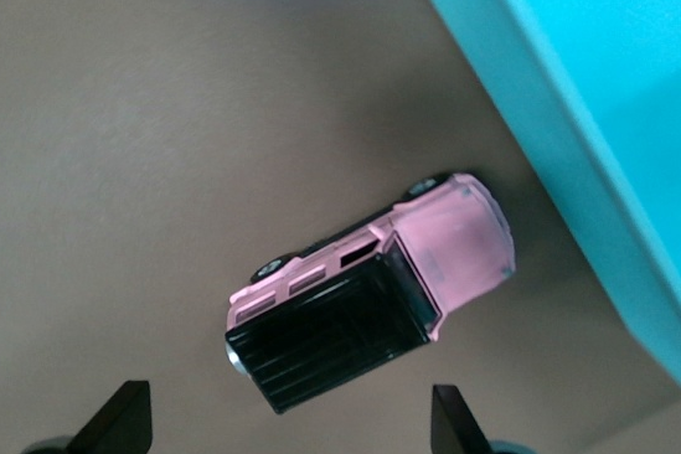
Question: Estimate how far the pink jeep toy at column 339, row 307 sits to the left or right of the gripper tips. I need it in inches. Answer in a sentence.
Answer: The side-to-side move that centers the gripper on the pink jeep toy at column 339, row 307 is 0.6 in to the right.

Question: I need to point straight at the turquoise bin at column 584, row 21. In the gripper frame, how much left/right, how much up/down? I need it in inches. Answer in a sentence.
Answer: To line the gripper up with the turquoise bin at column 584, row 21 in its own frame, it should move 4.7 in to the right and 5.4 in up.

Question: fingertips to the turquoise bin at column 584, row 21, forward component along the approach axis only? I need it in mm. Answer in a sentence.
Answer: Moving straight along its axis, the tool tip reaches the level of the turquoise bin at column 584, row 21 after 52 mm.

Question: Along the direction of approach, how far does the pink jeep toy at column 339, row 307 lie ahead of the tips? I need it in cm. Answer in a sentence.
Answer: Counting only the direction the gripper points, the pink jeep toy at column 339, row 307 is ahead of the jaw tips by 2.3 cm.

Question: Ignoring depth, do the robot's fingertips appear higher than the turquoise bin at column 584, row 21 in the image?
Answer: No.

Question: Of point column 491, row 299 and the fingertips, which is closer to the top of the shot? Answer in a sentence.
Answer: Point column 491, row 299 is closer to the top edge than the fingertips.

